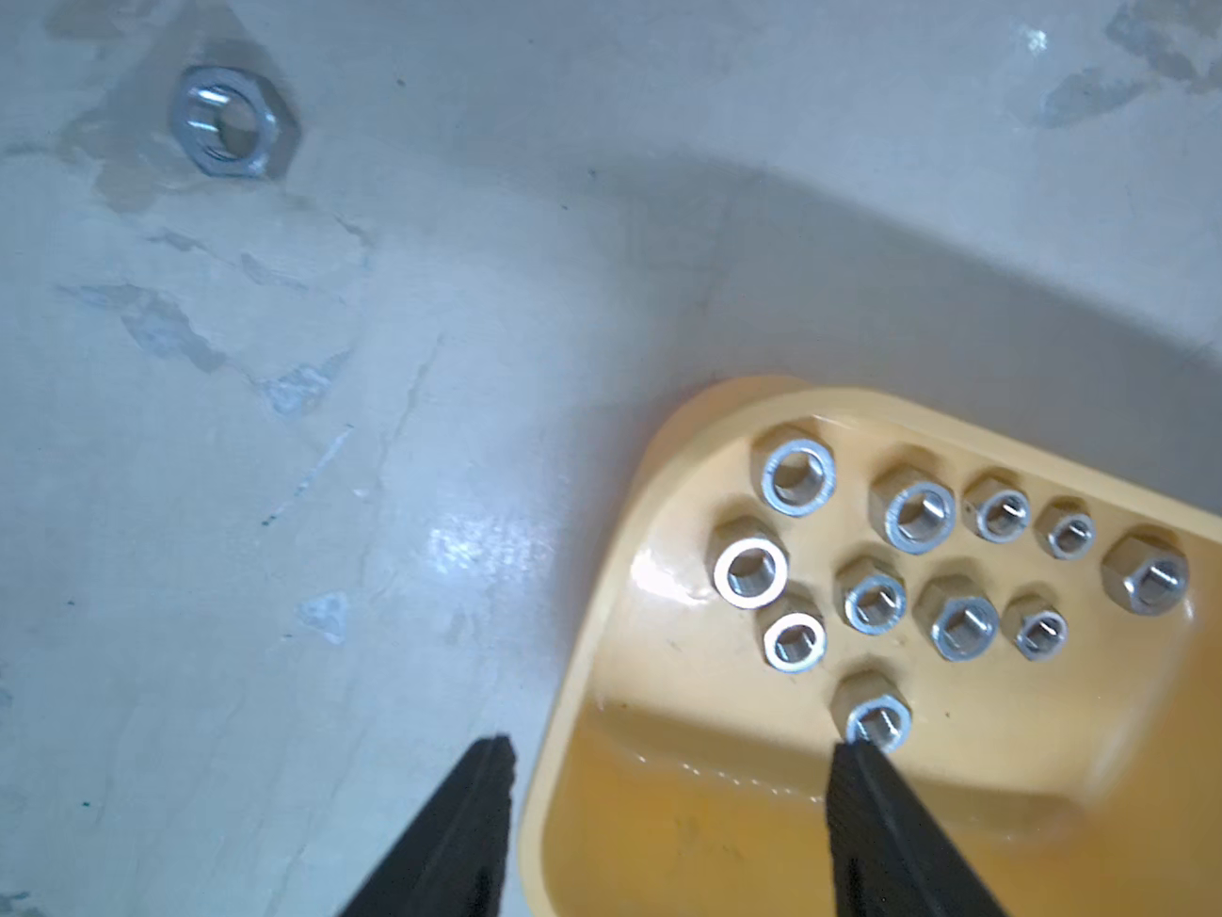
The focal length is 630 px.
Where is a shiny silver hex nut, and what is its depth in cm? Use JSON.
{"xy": [1144, 568], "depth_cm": 22.0}
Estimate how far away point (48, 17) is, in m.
0.15
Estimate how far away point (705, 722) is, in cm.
22.3
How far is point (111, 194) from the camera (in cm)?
16.4
